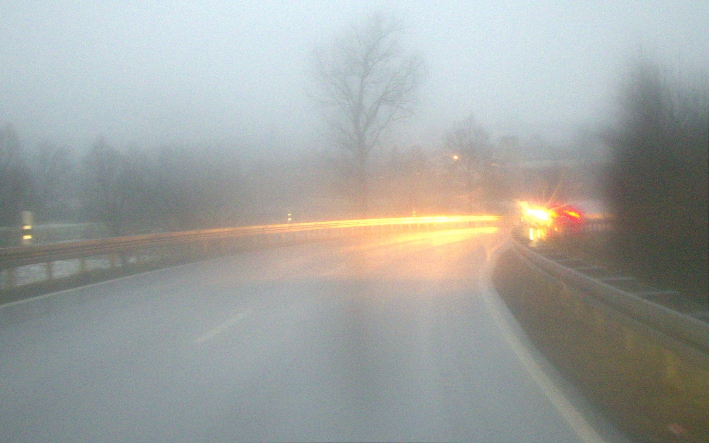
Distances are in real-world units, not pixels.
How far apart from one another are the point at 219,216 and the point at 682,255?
111 feet

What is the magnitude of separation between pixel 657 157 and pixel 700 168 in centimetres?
582

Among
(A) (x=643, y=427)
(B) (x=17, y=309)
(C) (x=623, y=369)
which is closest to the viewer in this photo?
(A) (x=643, y=427)

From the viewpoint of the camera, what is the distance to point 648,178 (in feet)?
106

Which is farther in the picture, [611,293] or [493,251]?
[493,251]

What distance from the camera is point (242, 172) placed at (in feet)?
204

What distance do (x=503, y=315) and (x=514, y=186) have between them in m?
3.15

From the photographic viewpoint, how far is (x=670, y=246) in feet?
106

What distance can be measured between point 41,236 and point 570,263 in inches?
347

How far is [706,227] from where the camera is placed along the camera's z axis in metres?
24.1

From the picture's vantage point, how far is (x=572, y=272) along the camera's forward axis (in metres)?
16.4

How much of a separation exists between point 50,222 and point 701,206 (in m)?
12.4

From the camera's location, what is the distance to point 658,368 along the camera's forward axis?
12191 millimetres

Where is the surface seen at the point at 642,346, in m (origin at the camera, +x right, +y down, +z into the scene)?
(2.91, 1.29, 12.68)

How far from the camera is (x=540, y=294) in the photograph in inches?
827

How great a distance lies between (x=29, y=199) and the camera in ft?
67.3

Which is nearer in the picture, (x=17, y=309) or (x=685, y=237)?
(x=17, y=309)

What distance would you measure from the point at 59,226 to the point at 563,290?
27.0 feet

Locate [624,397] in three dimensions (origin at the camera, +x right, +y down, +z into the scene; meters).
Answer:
(2.21, 1.45, 10.26)

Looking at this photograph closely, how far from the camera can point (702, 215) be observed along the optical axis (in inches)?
972

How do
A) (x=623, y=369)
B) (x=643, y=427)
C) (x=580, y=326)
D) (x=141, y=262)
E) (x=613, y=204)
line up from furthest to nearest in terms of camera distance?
(x=613, y=204)
(x=141, y=262)
(x=580, y=326)
(x=623, y=369)
(x=643, y=427)

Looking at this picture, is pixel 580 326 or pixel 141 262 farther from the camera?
pixel 141 262

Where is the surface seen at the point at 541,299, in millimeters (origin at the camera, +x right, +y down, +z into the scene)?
(3162, 1361, 21137)
